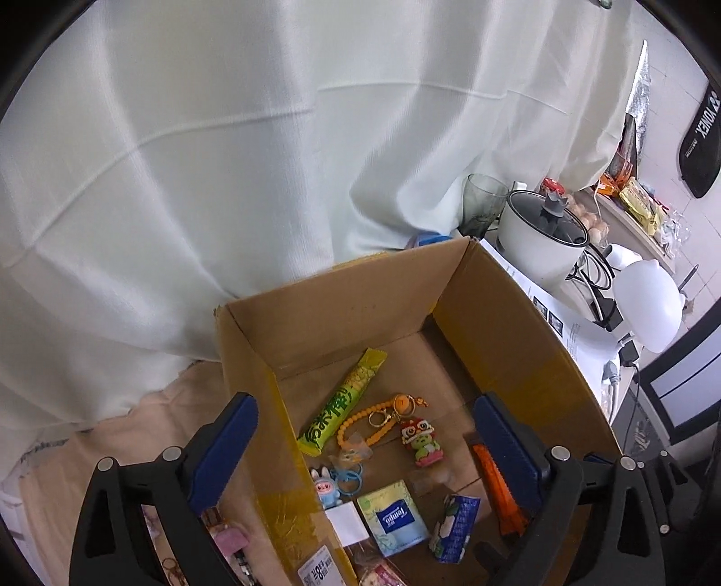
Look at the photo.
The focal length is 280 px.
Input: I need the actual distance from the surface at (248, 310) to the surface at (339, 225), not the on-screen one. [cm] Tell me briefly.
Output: approx 16.4 cm
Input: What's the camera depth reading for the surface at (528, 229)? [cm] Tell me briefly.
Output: 37.7 cm.
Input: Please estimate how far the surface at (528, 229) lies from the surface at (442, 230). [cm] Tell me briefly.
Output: Somewhere around 14.7 cm.
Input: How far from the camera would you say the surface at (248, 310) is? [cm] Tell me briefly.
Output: Depth: 21.9 cm.
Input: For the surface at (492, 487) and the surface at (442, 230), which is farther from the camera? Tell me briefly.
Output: That's the surface at (442, 230).
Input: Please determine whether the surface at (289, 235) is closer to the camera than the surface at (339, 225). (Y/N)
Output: Y
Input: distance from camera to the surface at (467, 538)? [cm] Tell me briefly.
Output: Its depth is about 19.3 cm.
